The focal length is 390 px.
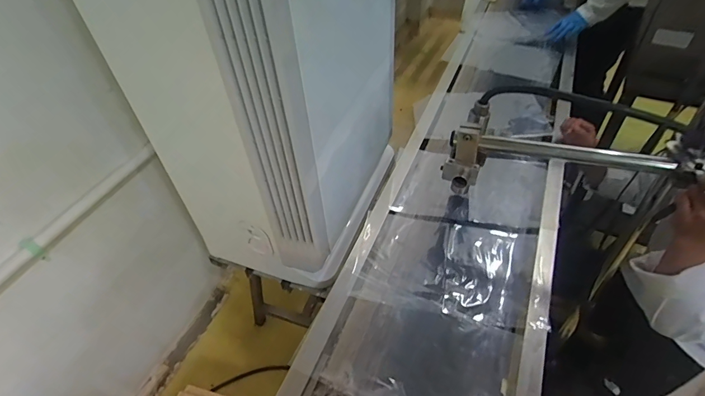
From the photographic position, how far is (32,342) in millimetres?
997

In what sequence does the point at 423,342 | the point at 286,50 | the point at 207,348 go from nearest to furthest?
the point at 286,50, the point at 423,342, the point at 207,348

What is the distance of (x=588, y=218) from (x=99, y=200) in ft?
5.560

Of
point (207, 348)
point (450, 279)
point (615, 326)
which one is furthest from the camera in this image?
point (207, 348)

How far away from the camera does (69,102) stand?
93.7cm

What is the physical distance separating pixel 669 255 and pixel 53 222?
4.360 feet

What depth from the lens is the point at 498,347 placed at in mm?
754

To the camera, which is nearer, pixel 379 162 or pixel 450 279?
pixel 450 279

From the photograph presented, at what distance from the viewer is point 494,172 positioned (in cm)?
107.1

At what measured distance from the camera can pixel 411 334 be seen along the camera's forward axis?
761 mm

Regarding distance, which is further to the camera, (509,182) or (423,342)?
(509,182)

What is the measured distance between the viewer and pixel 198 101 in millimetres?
695

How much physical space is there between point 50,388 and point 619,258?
5.067 ft

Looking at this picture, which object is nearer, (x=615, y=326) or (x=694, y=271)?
(x=694, y=271)

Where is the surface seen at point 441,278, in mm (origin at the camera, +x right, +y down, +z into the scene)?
(193, 173, 849)

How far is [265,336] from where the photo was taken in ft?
5.027

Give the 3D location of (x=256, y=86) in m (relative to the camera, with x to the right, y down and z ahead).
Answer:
(-0.151, -0.176, 0.621)

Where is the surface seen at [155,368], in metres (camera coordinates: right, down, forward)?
(-0.724, 0.626, 1.444)

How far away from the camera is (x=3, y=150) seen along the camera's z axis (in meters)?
0.846

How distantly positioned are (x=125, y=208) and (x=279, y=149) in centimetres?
76.8

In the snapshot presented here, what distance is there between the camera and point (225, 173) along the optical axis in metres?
0.825

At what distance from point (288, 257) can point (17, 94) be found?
2.268 ft

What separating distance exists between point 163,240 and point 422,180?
94.3 cm
